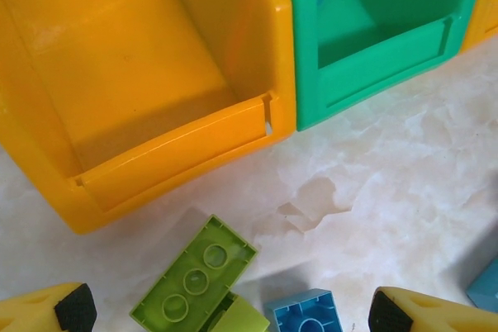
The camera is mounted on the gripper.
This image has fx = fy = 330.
Suppose the small square blue brick at (308, 329) stays put and the lime brick at (196, 283) is blown away from it. Would the lime brick at (196, 283) drift to the right in the photo? no
If the box drawn around the small square blue brick at (308, 329) is expanded until it covers the lime brick at (196, 283) too, which vertical edge of the box stays where it was, the left or right one? right
